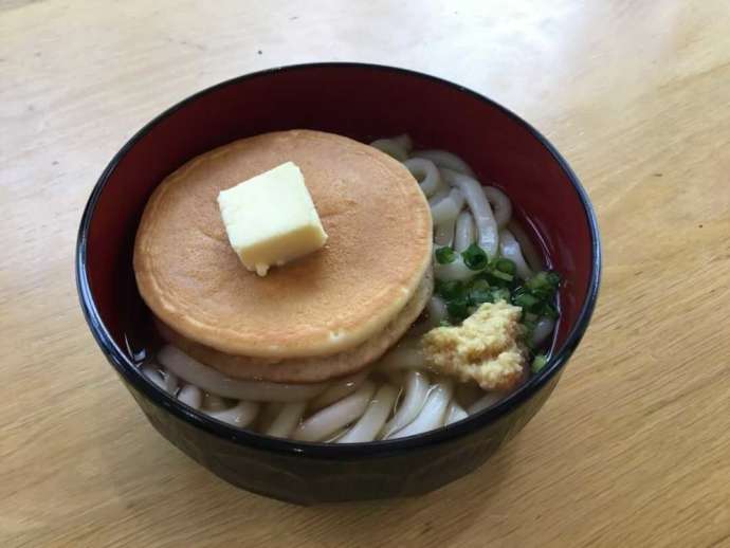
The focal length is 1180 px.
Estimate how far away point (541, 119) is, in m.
0.519
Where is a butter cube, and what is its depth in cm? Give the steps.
Position in the image: (271, 219)
Edge pixels: (265, 275), (275, 167)
Size in pixels = √((275 − 265)² + (275 − 167)²) = 108 px
Actual size ≈ 3.4 cm
Depth = focal length × actual size ÷ size in pixels = 1180 × 3.4 ÷ 108 = 37.1 cm
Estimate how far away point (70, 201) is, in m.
0.474
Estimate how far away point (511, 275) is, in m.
0.414
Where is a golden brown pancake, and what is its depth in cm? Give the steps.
Position in the image: (304, 285)
Edge pixels: (137, 272), (431, 230)
Size in pixels = √((431 − 137)² + (272 − 230)²) = 297 px
Actual size ≈ 9.7 cm
Depth = focal length × actual size ÷ size in pixels = 1180 × 9.7 ÷ 297 = 38.5 cm
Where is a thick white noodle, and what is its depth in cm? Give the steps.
Position in the image: (232, 385)
Edge pixels: (160, 362), (318, 394)
Size in pixels = √((318 − 160)² + (394 − 362)²) = 161 px
Actual size ≈ 5.2 cm
Depth = focal length × actual size ÷ size in pixels = 1180 × 5.2 ÷ 161 = 38.1 cm
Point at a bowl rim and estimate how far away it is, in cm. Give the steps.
Position in the image: (321, 446)
Edge pixels: (79, 298), (591, 307)
Size in pixels = √((591 − 79)² + (307 − 298)²) = 512 px
Actual size ≈ 14.5 cm
Depth = focal length × actual size ÷ size in pixels = 1180 × 14.5 ÷ 512 = 33.4 cm
